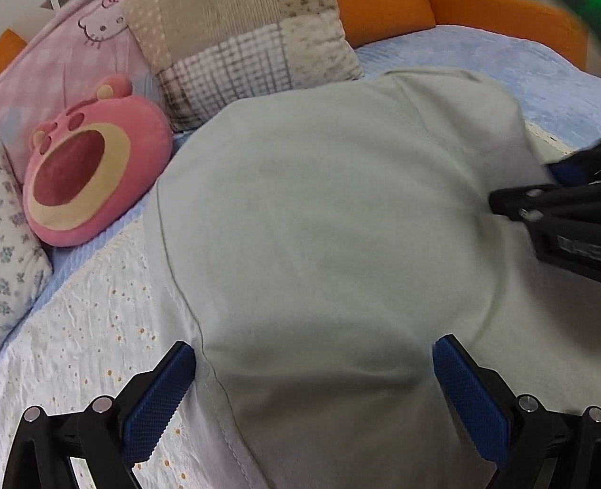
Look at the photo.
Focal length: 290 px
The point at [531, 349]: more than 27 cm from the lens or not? no
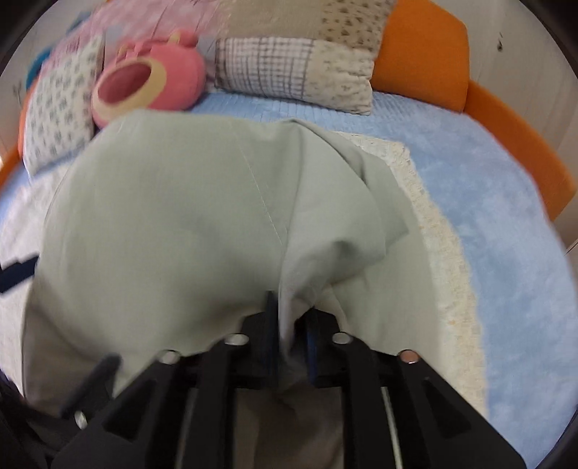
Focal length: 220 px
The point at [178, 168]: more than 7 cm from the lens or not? yes
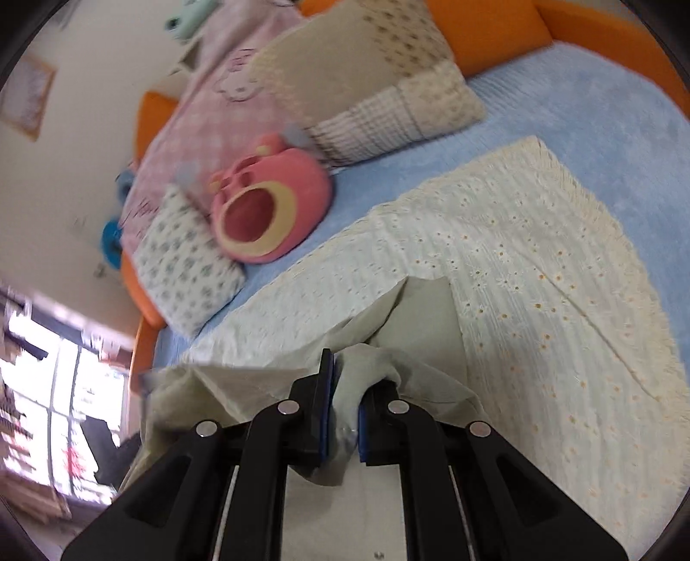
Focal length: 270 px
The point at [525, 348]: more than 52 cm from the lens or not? no
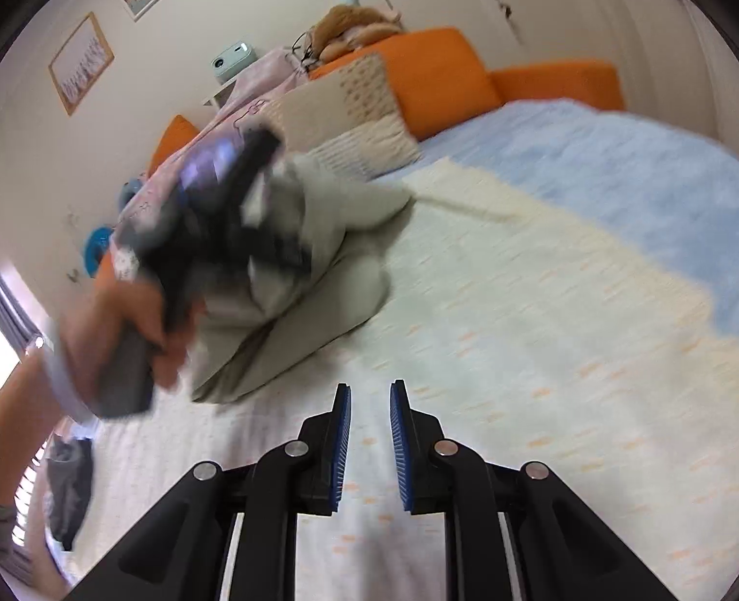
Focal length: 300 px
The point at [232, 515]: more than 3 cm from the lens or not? yes
